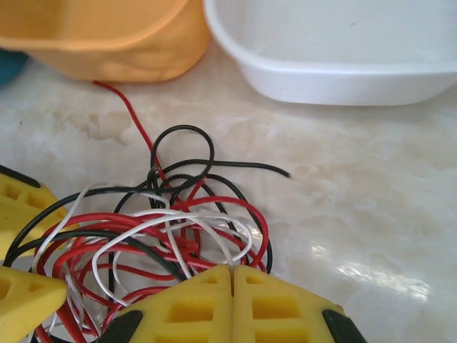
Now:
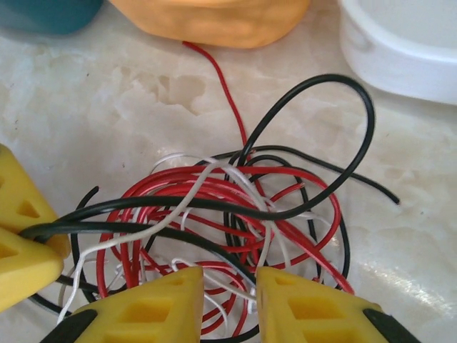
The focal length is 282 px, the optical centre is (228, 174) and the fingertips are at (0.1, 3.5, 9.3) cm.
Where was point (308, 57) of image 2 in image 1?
[219, 81]
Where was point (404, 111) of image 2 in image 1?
[302, 115]
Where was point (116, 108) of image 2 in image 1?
[51, 150]
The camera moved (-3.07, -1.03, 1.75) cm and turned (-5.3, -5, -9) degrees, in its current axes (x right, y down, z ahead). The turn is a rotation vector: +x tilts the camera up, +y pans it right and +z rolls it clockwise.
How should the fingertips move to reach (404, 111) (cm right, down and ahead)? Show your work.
Match in image 1: (302, 115)
Lens distortion: small
Without the rotation = (302, 115) rotated by (5.3, 5, 9) degrees = (342, 100)
Parallax in x = 342 - 404 = -62 px
Pixels from centre = 342 - 228 = 114 px
Depth = (focal length × move right - pixels from centre × move ahead) / parallax = (282 × (-3.07) - 114 × 1.75) / (-62) = (-865.74 - 199.5) / (-62) = -1065.24 / (-62) = 17.2 cm
Right of the camera = (x - centre x) × depth / focal length = (404 - 228) × 17.2 / 282 = 10.7 cm
Down from the camera = (y - centre y) × depth / focal length = (111 - 174) × 17.2 / 282 = -3.8 cm
From the fingertips = (right, down, depth) - fingertips = (10.7, -3.8, 17.2) - (0.1, 3.5, 9.3) = (10.6, -7.3, 7.9) cm
Is that point where the fingertips would close? no
